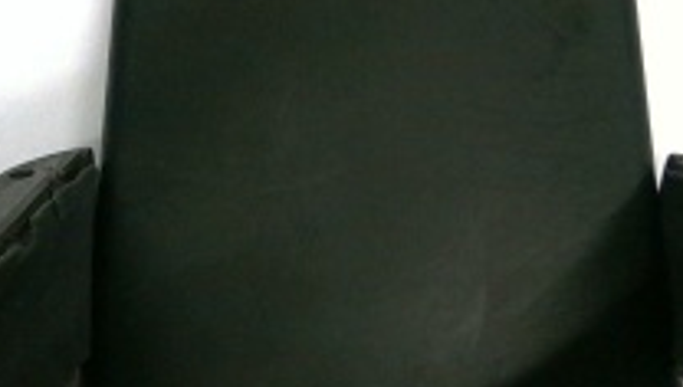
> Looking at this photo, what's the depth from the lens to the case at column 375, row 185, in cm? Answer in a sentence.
Seen from the camera, the case at column 375, row 185 lies at a depth of 8.6 centimeters.
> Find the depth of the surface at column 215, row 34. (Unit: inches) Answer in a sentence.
Relative to the camera, the surface at column 215, row 34 sits at a depth of 3.6 inches.
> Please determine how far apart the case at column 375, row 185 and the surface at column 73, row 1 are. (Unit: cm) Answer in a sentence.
Measured in 3D, the distance from the case at column 375, row 185 to the surface at column 73, row 1 is 5.9 centimeters.
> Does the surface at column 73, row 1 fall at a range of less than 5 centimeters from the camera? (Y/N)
N
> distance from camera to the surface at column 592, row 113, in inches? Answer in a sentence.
The surface at column 592, row 113 lies at roughly 3.5 inches from the camera.
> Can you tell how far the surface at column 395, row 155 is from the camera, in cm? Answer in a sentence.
In camera coordinates, the surface at column 395, row 155 has a depth of 8.7 centimeters.
